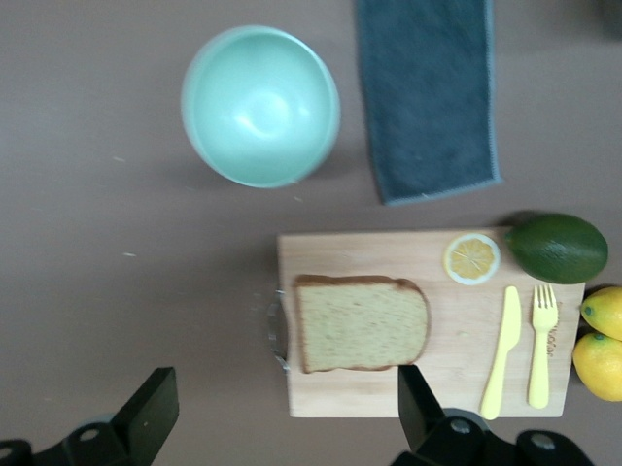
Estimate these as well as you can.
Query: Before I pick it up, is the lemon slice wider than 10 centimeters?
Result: no
